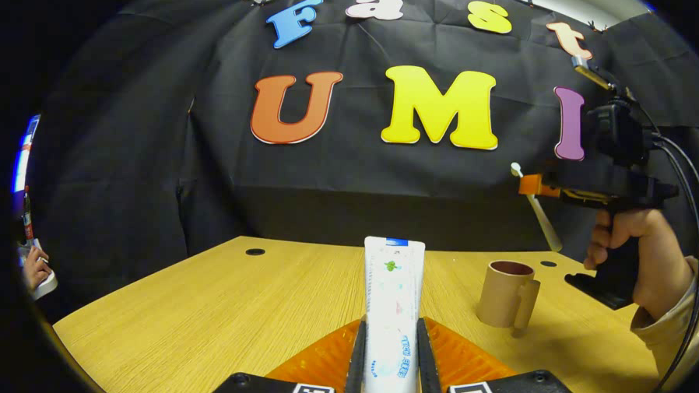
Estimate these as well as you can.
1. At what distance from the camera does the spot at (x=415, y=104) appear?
about 65.1 cm
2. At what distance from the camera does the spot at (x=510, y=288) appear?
about 25.2 cm
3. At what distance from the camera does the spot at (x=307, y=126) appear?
about 69.7 cm
